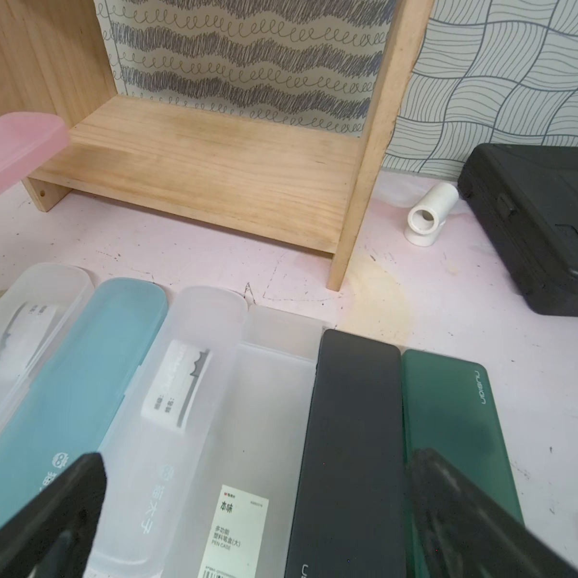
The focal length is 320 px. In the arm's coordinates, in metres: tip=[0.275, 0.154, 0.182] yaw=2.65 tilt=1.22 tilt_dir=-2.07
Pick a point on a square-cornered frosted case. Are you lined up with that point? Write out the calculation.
Square-cornered frosted case: at (259, 390)
Spot straight below the gripper: (248, 544)
Error right in the picture: about 0.008 m
Error up in the picture: about 0.096 m
Picture right, in the arm's axes = (cos(yaw), sin(yaw)) = (cos(2.65), sin(2.65)) = (-0.882, 0.472)
Picture up, in the arm's axes = (-sin(yaw), cos(yaw)) = (-0.472, -0.882)
Move = error right * picture right + error up * picture up = 0.008 * (-0.882, 0.472) + 0.096 * (-0.472, -0.882) = (-0.052, -0.081) m
Goal = tip + move = (0.275, 0.154) + (-0.052, -0.081) = (0.223, 0.073) m
Length of the move = sqrt((-0.052)^2 + (-0.081)^2) = 0.096 m
Lined up (within 0.02 m)? 0.096 >= 0.02, so no
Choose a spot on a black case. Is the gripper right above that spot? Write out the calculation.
Black case: at (349, 426)
Spot straight below the gripper: (248, 544)
Error right in the picture: about 0.075 m
Error up in the picture: about 0.067 m
Picture right, in the arm's axes = (cos(yaw), sin(yaw)) = (cos(2.65), sin(2.65)) = (-0.882, 0.472)
Picture up, in the arm's axes = (-sin(yaw), cos(yaw)) = (-0.472, -0.882)
Move = error right * picture right + error up * picture up = 0.075 * (-0.882, 0.472) + 0.067 * (-0.472, -0.882) = (-0.098, -0.024) m
Goal = tip + move = (0.275, 0.154) + (-0.098, -0.024) = (0.177, 0.130) m
Length of the move = sqrt((-0.098)^2 + (-0.024)^2) = 0.101 m
Lined up (within 0.02 m)? 0.101 >= 0.02, so no
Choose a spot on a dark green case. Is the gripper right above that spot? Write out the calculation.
Dark green case: at (446, 401)
Spot straight below the gripper: (248, 544)
Error right in the picture: about 0.157 m
Error up in the picture: about 0.088 m
Picture right, in the arm's axes = (cos(yaw), sin(yaw)) = (cos(2.65), sin(2.65)) = (-0.882, 0.472)
Picture up, in the arm's axes = (-sin(yaw), cos(yaw)) = (-0.472, -0.882)
Move = error right * picture right + error up * picture up = 0.157 * (-0.882, 0.472) + 0.088 * (-0.472, -0.882) = (-0.180, -0.004) m
Goal = tip + move = (0.275, 0.154) + (-0.180, -0.004) = (0.095, 0.150) m
Length of the move = sqrt((-0.180)^2 + (-0.004)^2) = 0.180 m
Lined up (within 0.02 m)? 0.180 >= 0.02, so no
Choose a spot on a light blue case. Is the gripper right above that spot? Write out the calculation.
Light blue case: at (75, 390)
Spot straight below the gripper: (248, 544)
Error right in the picture: about -0.145 m
Error up in the picture: about 0.095 m
Picture right, in the arm's axes = (cos(yaw), sin(yaw)) = (cos(2.65), sin(2.65)) = (-0.882, 0.472)
Picture up, in the arm's axes = (-sin(yaw), cos(yaw)) = (-0.472, -0.882)
Move = error right * picture right + error up * picture up = -0.145 * (-0.882, 0.472) + 0.095 * (-0.472, -0.882) = (0.083, -0.152) m
Goal = tip + move = (0.275, 0.154) + (0.083, -0.152) = (0.358, 0.002) m
Length of the move = sqrt(0.083^2 + (-0.152)^2) = 0.173 m
Lined up (within 0.02 m)? 0.173 >= 0.02, so no
